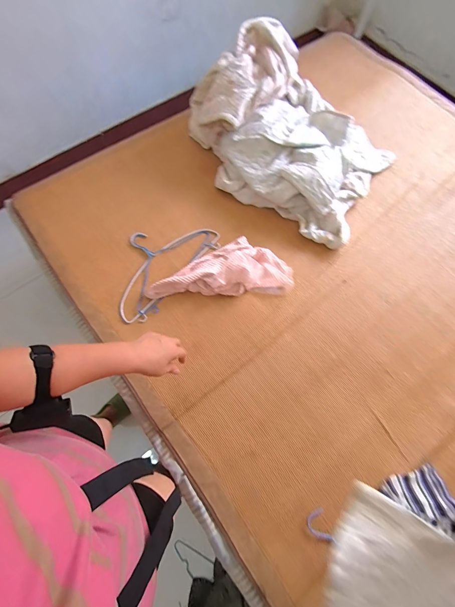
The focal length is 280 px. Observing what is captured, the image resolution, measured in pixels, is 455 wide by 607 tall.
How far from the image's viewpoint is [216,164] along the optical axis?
1143 mm

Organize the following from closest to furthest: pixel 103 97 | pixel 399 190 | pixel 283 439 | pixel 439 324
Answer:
pixel 283 439, pixel 439 324, pixel 399 190, pixel 103 97

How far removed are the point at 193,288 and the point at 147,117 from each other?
1.328 metres

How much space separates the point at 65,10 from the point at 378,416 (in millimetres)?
1842

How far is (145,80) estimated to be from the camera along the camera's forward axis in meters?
1.539

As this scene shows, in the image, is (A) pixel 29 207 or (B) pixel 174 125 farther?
(B) pixel 174 125

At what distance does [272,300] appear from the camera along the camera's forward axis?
92.3 centimetres

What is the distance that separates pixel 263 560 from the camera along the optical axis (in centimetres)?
70.3

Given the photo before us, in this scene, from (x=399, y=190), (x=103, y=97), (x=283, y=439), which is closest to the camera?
(x=283, y=439)

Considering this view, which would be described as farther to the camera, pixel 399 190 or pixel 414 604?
pixel 399 190

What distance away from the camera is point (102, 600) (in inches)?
8.91

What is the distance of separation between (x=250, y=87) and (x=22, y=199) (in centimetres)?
89.1

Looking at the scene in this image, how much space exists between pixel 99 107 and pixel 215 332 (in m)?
1.439

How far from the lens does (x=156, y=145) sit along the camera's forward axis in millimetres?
1117

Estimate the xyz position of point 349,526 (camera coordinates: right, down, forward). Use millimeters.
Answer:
(274, 502, 641)

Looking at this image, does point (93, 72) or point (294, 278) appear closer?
point (294, 278)

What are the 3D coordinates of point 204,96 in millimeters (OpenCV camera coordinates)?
(-84, -750, 1030)

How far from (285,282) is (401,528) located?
0.657m

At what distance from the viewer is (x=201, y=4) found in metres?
1.431

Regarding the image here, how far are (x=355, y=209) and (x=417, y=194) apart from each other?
277 mm

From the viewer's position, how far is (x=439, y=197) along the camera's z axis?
3.645 feet

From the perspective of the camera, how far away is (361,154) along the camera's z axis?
106.4 centimetres

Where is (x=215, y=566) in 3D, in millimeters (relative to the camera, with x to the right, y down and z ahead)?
(-43, 955, 1036)
